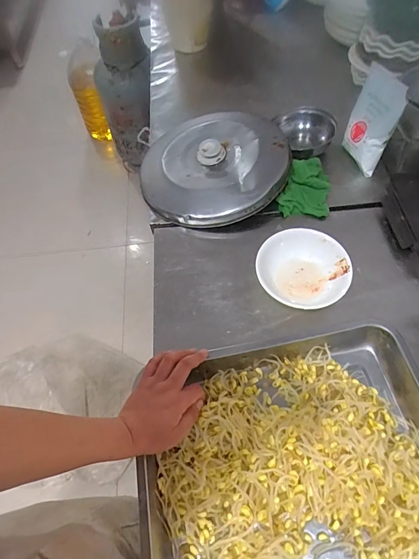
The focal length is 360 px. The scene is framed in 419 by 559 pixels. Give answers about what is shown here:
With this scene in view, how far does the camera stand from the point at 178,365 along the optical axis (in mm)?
479

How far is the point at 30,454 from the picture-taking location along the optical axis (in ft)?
1.15

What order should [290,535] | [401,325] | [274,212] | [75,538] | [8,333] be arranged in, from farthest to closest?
[8,333] → [274,212] → [401,325] → [290,535] → [75,538]

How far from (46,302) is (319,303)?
171.2 centimetres

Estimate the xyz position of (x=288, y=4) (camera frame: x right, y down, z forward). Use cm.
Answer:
(29.5, -102.8, 134.4)

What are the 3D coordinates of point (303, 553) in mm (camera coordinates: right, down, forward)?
(113, 328, 430)

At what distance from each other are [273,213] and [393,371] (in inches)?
14.29

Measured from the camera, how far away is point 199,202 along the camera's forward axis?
720mm

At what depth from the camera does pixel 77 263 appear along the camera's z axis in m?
1.89

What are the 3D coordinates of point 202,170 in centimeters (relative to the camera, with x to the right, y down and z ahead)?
(-1.4, -22.6, 74.9)

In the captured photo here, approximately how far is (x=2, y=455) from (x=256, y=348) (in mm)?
332

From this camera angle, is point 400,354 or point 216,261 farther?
point 216,261

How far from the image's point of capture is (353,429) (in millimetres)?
458

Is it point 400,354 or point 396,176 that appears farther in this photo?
point 396,176

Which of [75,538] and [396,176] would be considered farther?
[396,176]

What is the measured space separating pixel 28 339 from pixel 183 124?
60.84 inches

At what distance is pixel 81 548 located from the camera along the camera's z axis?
36.6 centimetres

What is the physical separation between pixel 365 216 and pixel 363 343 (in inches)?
11.52

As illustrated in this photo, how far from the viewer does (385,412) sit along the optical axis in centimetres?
49.9

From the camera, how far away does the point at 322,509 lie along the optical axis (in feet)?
1.42

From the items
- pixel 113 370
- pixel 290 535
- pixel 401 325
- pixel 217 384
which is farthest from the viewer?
pixel 113 370

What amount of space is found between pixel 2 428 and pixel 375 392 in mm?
469

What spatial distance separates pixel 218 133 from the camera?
80.3 cm
